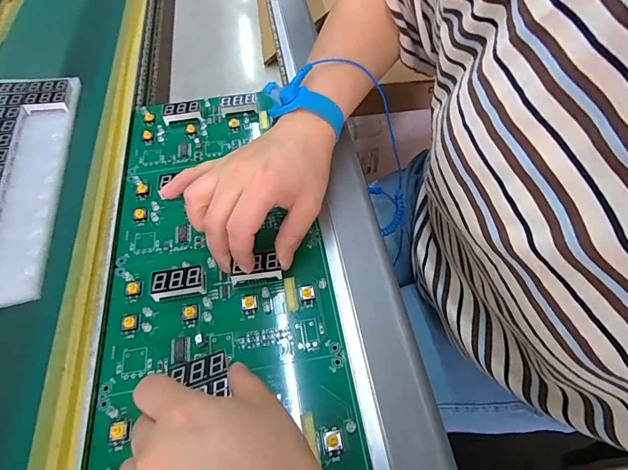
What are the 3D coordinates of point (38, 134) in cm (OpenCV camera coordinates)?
(-26.7, -9.8, 38.5)

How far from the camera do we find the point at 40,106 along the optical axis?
0.399 m

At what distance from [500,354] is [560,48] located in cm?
20.4

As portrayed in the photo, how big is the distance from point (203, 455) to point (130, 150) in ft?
1.039

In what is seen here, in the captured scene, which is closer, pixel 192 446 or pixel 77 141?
pixel 192 446

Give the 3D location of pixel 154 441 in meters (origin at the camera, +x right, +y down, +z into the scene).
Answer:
(-0.072, 0.093, 0.179)

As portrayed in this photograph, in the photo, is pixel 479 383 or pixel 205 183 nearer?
pixel 205 183

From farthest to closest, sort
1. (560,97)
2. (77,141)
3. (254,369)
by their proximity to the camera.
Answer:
(77,141)
(254,369)
(560,97)

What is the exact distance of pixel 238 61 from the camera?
2.187 feet

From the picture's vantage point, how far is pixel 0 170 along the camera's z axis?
347mm

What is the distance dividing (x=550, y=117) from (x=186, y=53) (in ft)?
2.022

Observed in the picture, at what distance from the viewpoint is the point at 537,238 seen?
0.215 metres

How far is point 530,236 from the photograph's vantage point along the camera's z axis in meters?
0.219

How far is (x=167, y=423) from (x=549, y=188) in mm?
223

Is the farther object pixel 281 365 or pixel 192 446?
pixel 281 365

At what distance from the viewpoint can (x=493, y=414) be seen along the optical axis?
397mm

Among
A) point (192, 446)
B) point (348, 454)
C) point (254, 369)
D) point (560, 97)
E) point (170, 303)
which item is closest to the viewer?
point (192, 446)

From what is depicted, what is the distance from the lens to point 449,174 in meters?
0.274

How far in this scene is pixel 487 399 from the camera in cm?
39.6

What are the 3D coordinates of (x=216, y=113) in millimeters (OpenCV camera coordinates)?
(-104, -128, 420)

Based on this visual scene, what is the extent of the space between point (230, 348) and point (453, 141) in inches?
8.26

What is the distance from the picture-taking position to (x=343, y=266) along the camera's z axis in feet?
1.009

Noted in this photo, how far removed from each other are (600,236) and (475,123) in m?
0.099
